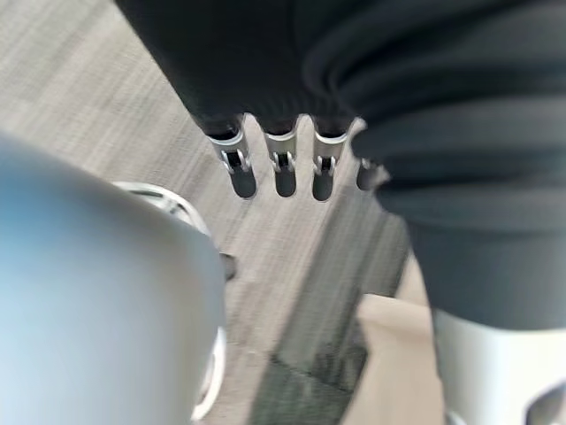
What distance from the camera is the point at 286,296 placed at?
1.904 ft

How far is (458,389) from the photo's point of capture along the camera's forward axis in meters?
0.07

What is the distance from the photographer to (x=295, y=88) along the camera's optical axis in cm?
7.4

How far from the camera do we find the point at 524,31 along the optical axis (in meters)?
0.04

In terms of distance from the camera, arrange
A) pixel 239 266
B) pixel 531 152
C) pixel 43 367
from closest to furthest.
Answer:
pixel 531 152 < pixel 43 367 < pixel 239 266

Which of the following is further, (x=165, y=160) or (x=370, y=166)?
(x=165, y=160)

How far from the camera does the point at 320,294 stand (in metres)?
0.59

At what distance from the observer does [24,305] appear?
11.3 cm

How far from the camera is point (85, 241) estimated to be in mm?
139

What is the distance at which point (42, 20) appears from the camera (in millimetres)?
665

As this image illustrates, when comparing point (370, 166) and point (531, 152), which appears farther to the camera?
point (370, 166)

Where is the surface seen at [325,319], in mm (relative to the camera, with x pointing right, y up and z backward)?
(77, -213, -581)

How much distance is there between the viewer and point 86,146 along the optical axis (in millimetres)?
614

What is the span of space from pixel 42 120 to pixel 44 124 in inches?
0.46

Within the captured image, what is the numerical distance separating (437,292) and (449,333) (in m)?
0.01

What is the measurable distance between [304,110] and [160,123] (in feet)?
2.15

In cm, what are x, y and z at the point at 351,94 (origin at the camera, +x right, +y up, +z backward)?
(1.4, 2.9, -6.1)

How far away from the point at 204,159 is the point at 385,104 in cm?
61.3

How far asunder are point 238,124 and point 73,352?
0.413ft

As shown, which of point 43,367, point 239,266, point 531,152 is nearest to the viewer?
point 531,152

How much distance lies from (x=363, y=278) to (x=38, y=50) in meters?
0.96

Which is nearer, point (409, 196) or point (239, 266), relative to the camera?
point (409, 196)

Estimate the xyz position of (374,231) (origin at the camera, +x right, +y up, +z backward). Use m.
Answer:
(0.195, -0.024, -0.619)
